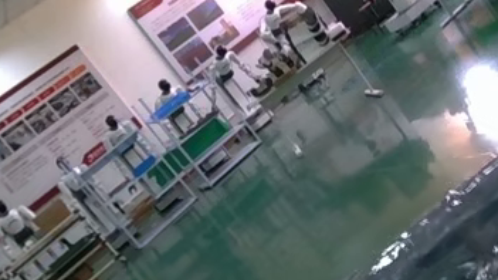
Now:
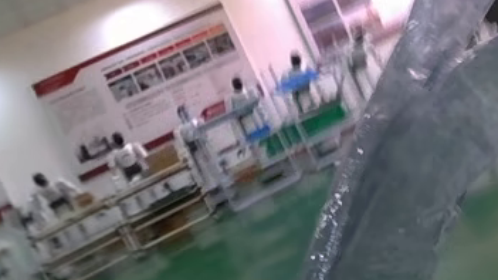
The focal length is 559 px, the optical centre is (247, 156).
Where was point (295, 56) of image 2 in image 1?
[163, 80]
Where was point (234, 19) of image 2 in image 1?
[93, 58]
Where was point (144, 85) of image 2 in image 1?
[15, 145]
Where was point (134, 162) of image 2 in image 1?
[23, 227]
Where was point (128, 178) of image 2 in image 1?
[20, 244]
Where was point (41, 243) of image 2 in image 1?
out of view
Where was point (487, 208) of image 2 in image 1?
[371, 185]
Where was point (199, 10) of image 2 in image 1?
[55, 57]
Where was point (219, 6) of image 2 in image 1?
[75, 48]
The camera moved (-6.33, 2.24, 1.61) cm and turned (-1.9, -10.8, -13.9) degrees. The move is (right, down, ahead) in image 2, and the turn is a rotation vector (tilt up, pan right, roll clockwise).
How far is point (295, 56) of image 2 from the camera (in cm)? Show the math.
Match in image 1: (163, 80)
Lens distortion: small
Without the rotation = (163, 80) rotated by (1.9, 10.8, 13.9) degrees = (291, 57)
Parallax in x = 291 − 295 = -4 px, too small to triangulate
Depth ≈ 818.9 cm
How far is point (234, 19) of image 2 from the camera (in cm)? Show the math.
Match in image 1: (93, 58)
Lens distortion: small
Without the rotation = (93, 58) rotated by (1.9, 10.8, 13.9) degrees = (230, 21)
Parallax in x = 230 − 234 = -4 px, too small to triangulate
Depth ≈ 817.0 cm
